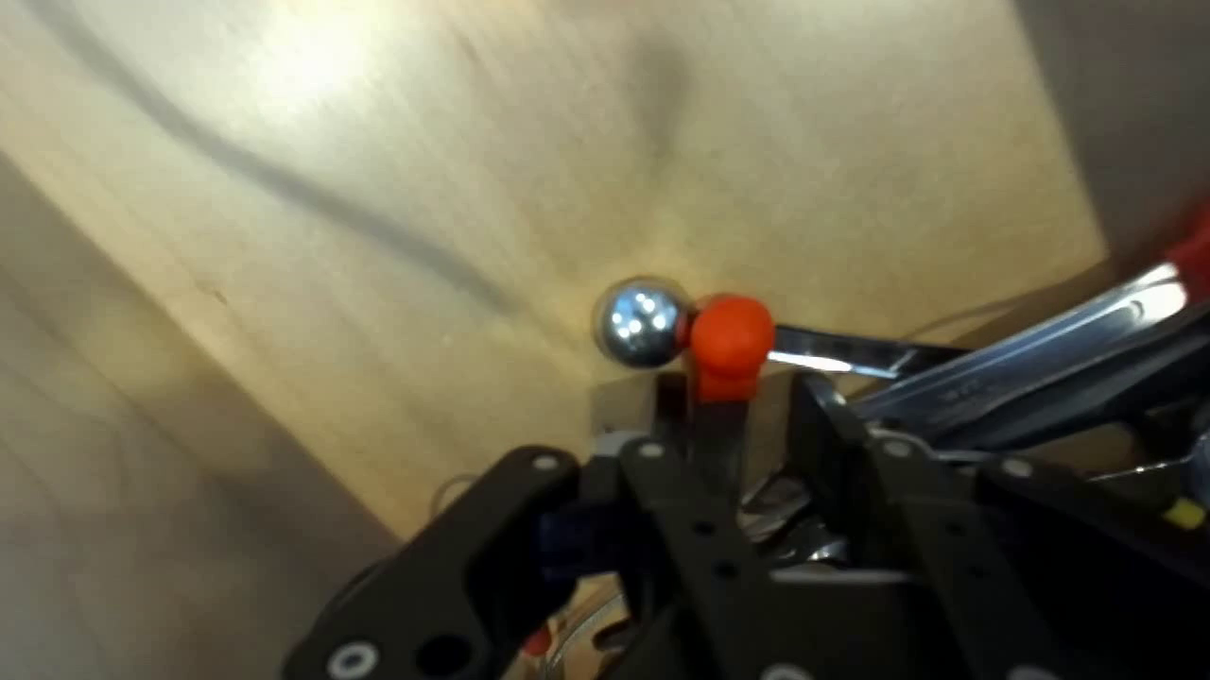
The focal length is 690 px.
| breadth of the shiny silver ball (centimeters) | 2.1 |
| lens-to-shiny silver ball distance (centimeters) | 15.7 |
